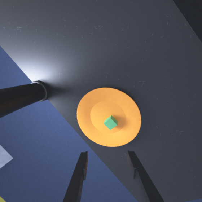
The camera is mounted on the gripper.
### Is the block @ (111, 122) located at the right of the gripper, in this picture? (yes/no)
Yes

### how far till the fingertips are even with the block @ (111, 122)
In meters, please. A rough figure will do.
0.24 meters

